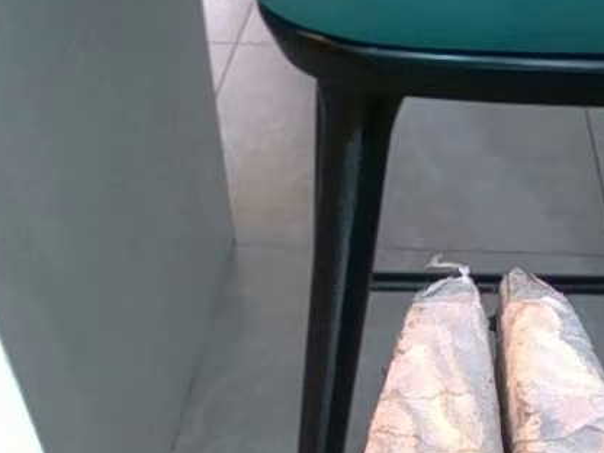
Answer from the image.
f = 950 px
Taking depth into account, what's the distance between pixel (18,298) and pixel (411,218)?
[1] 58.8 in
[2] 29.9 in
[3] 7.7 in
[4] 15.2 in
2
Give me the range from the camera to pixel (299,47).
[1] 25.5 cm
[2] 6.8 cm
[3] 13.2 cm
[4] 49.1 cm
4
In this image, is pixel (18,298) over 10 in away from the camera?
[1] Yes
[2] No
1
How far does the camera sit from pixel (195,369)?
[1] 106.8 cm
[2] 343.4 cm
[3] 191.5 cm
1
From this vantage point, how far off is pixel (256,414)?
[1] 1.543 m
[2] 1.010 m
2
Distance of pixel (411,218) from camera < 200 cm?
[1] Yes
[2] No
1
